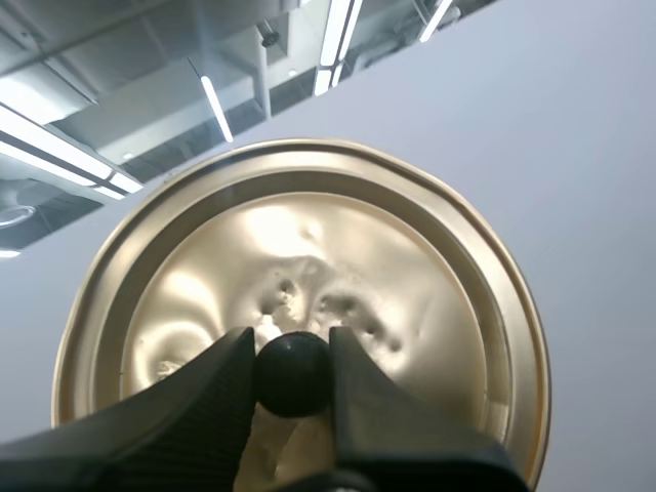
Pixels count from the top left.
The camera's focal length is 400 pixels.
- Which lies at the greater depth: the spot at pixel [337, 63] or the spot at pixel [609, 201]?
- the spot at pixel [337, 63]
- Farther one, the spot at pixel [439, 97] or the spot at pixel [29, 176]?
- the spot at pixel [29, 176]
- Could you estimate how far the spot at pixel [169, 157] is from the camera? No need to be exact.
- 2.3 metres
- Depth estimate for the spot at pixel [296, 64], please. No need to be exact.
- 3.0 metres
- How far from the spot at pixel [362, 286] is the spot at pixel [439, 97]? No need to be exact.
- 0.3 metres
